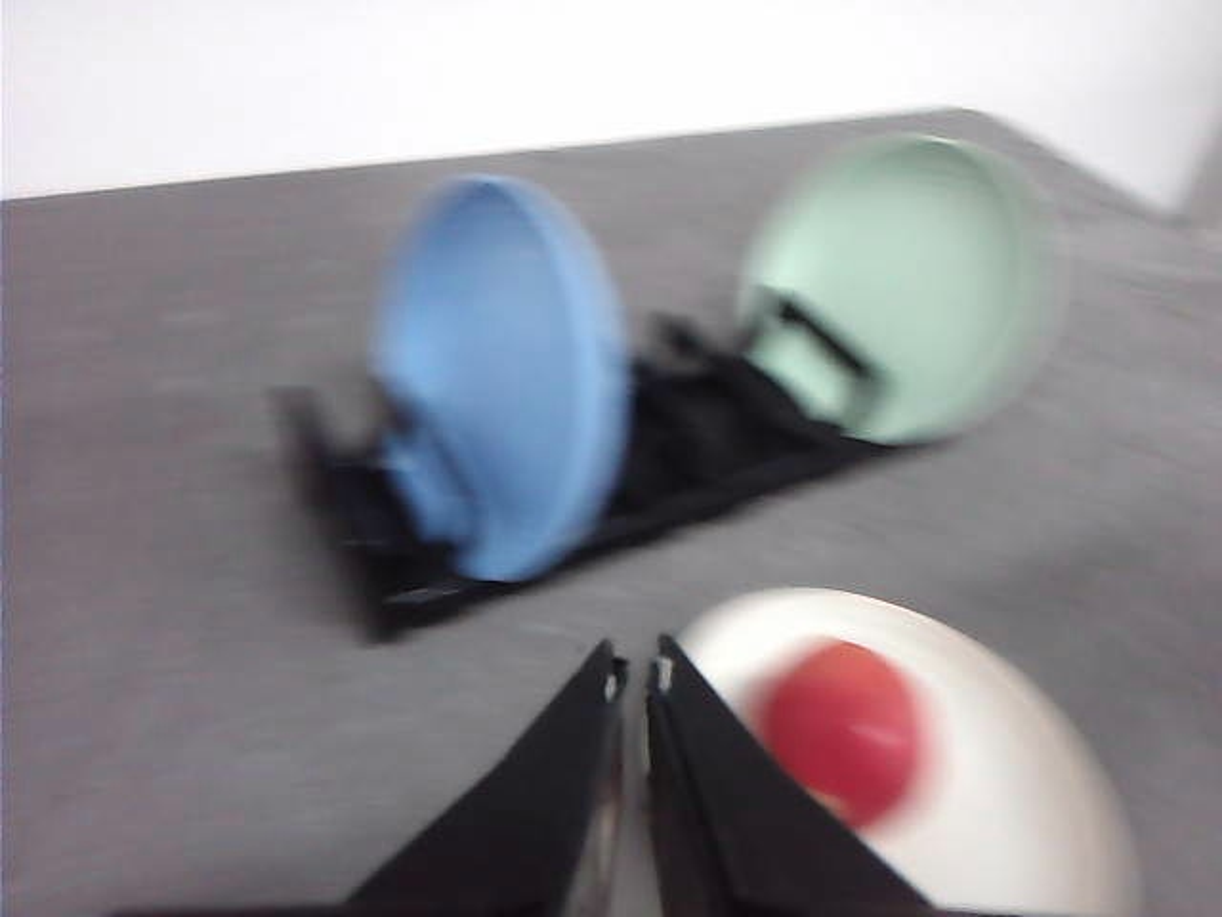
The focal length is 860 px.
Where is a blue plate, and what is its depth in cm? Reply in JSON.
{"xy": [499, 344], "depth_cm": 45.7}
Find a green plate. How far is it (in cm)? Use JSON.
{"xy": [909, 249], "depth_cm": 58.5}
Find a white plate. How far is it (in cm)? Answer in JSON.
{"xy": [1007, 826], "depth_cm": 40.6}
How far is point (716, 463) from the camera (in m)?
0.53
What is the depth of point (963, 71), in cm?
106.7
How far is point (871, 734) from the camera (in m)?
0.36
